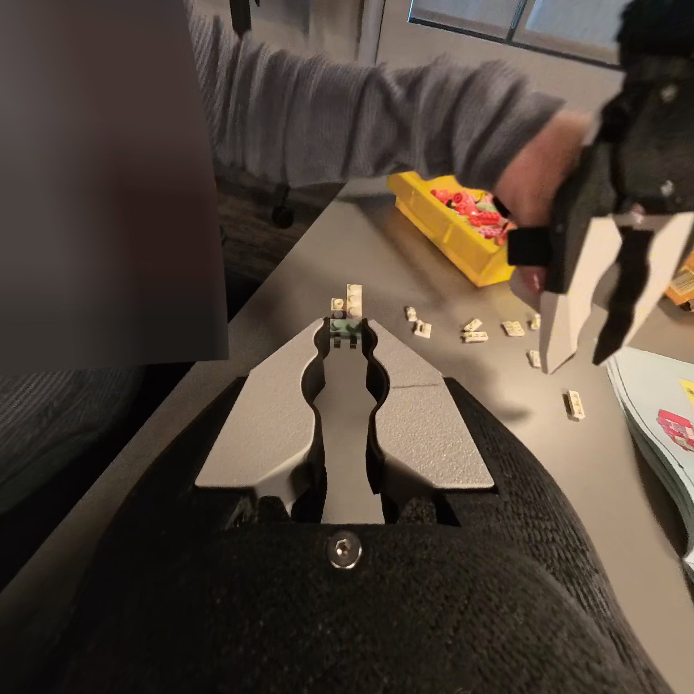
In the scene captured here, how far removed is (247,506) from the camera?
0.06 meters

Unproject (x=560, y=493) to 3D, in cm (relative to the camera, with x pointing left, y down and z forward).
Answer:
(-4.6, 3.1, 6.2)

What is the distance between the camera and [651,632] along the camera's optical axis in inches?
6.16

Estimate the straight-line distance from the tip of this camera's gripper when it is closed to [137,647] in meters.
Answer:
0.13

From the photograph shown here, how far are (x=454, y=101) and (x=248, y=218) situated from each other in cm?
159.0

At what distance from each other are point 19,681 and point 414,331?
0.29 meters

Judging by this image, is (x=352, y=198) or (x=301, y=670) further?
(x=352, y=198)

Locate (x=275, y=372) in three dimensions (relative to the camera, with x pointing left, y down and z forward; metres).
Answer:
(0.024, 0.009, 0.098)

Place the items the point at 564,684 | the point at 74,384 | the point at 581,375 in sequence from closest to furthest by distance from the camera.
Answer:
the point at 564,684, the point at 74,384, the point at 581,375

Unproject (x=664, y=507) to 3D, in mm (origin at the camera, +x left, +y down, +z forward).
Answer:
(-219, 110, 200)

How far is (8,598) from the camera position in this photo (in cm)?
13.3

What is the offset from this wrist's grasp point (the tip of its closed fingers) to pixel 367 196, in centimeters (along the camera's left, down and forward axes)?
(-3.1, -20.9, 27.9)

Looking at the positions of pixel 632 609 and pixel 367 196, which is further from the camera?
pixel 367 196

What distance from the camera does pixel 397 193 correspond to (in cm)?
38.2

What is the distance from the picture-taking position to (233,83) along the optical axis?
0.23 meters

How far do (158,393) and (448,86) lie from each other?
0.36 metres

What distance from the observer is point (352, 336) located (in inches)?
5.74

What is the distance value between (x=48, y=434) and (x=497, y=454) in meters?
0.30

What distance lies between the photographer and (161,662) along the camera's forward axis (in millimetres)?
39

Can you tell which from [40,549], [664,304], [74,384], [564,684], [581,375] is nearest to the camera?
[564,684]

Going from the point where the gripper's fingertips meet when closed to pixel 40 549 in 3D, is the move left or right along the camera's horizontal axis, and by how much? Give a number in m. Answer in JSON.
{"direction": "left", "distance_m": 0.152}

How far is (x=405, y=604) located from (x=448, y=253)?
0.35 meters

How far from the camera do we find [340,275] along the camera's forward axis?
310 millimetres

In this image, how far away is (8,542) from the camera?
0.719ft

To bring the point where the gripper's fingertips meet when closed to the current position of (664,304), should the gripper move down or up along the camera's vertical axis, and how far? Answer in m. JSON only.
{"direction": "up", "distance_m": 0.039}

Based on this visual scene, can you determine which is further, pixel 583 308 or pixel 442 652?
pixel 583 308
